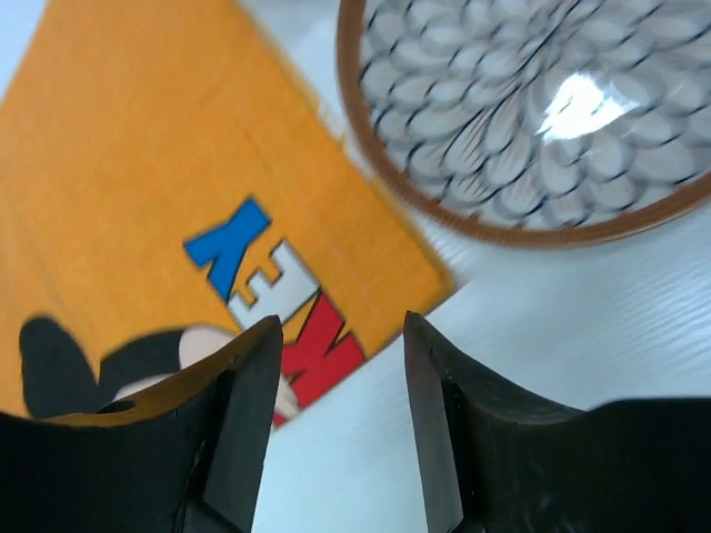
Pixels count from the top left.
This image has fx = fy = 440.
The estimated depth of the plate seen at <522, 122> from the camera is 22.1 cm.
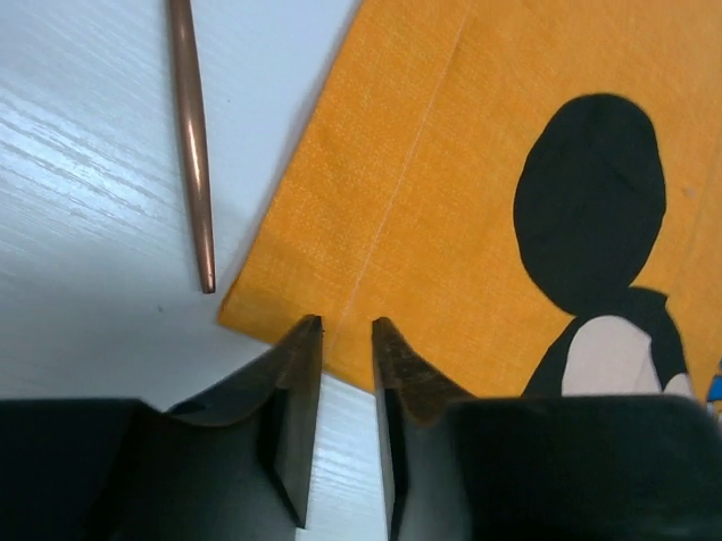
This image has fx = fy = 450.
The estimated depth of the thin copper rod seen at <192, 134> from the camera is 14.9 cm.
